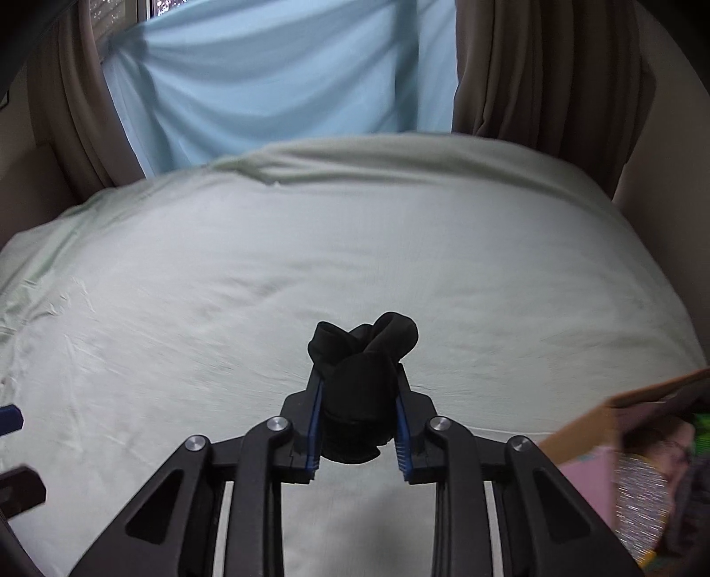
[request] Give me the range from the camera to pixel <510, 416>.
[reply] Estimated at 6.8 in.
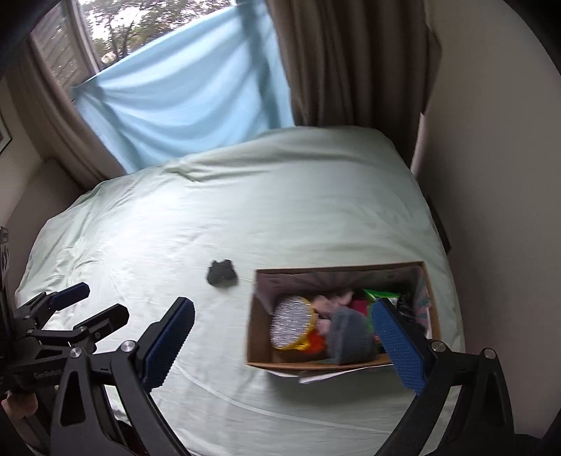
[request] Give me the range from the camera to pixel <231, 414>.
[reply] Estimated at 12.6 in.
